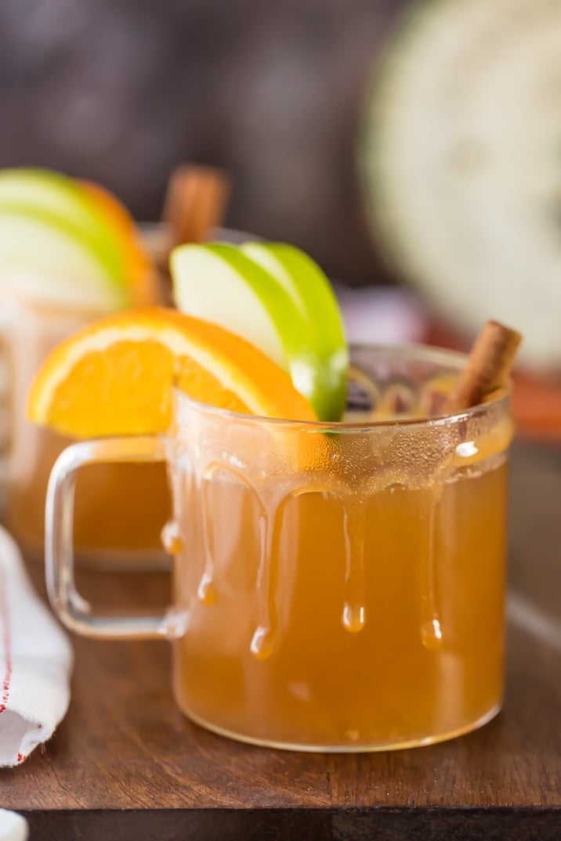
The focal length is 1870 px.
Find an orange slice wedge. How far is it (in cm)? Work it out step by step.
Location: (148, 370)
Endpoints: (34, 380), (284, 373)
Size in pixels = √((284 - 34)² + (380 - 373)²) = 250 px
Actual size ≈ 6.3 cm
Depth = focal length · actual size / size in pixels = 1870 · 6.3 / 250 = 47.1 cm
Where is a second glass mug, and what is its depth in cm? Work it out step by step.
Location: (325, 563)
Endpoints: (49, 579), (504, 553)
Size in pixels = √((504 - 49)² + (579 - 553)²) = 456 px
Actual size ≈ 11.0 cm
Depth = focal length · actual size / size in pixels = 1870 · 11.0 / 456 = 45.1 cm
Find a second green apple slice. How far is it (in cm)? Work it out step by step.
Location: (248, 309)
Endpoints: (179, 247), (325, 419)
Size in pixels = √((325 - 179)² + (419 - 247)²) = 226 px
Actual size ≈ 5.6 cm
Depth = focal length · actual size / size in pixels = 1870 · 5.6 / 226 = 46.3 cm
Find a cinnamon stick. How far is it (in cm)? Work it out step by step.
Location: (485, 366)
Endpoints: (457, 411), (508, 327)
Size in pixels = √((508 - 457)² + (411 - 327)²) = 98 px
Actual size ≈ 2.5 cm
Depth = focal length · actual size / size in pixels = 1870 · 2.5 / 98 = 47.7 cm
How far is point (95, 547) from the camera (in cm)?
58.5
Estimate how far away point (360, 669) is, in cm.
44.8
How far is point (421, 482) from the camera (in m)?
0.445
